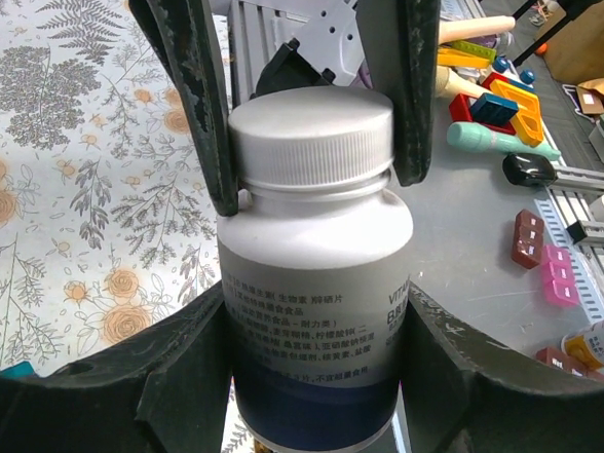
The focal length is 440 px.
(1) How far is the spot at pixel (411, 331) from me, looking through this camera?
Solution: 11.3 centimetres
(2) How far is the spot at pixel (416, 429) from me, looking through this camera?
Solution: 11.1 centimetres
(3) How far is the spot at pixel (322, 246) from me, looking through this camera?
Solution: 9.2 centimetres
